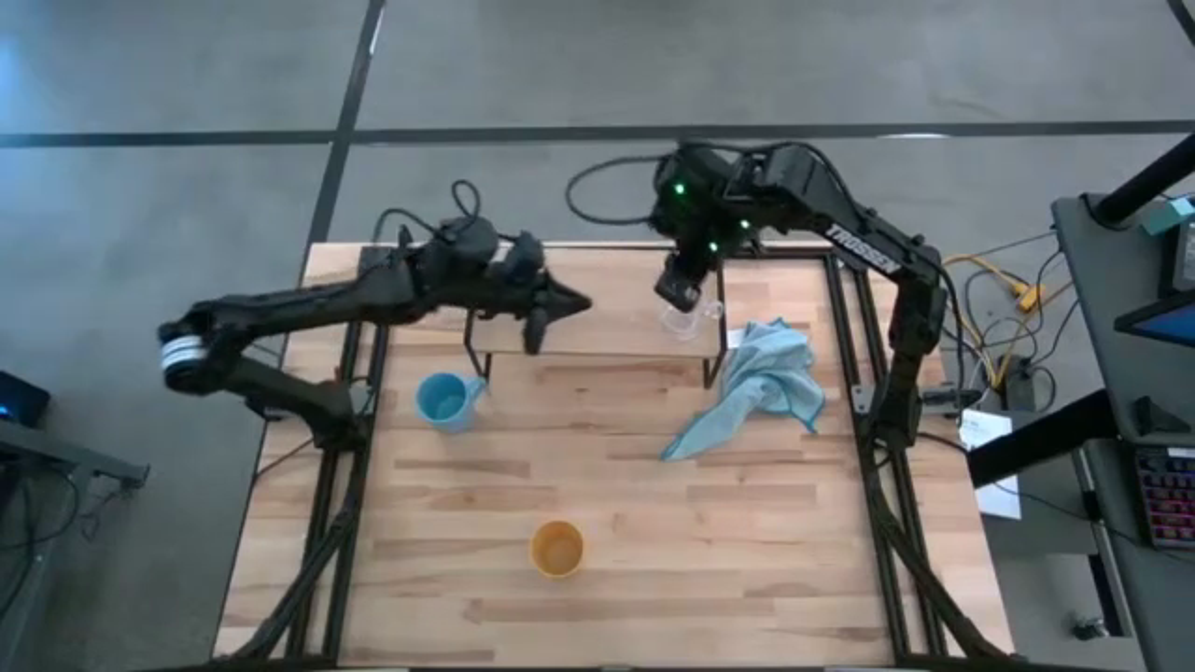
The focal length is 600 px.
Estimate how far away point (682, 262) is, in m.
0.748
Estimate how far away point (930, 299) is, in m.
0.652
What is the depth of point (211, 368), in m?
0.663
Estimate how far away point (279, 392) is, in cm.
80.0
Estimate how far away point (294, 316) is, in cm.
67.5
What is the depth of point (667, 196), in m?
0.736
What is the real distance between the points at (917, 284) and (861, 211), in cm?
10.2
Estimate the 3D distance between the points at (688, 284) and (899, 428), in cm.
44.1
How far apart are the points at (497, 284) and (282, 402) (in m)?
0.354
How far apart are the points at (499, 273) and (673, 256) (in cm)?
22.6
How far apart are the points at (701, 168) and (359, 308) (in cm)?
42.7
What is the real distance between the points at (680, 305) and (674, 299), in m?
0.010
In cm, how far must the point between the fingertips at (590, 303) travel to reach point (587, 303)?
1.1
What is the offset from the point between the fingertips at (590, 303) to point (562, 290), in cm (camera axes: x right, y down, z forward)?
-3.8, -1.7, -1.6
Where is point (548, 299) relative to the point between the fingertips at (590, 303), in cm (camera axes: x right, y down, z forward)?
-5.5, -0.2, -5.7
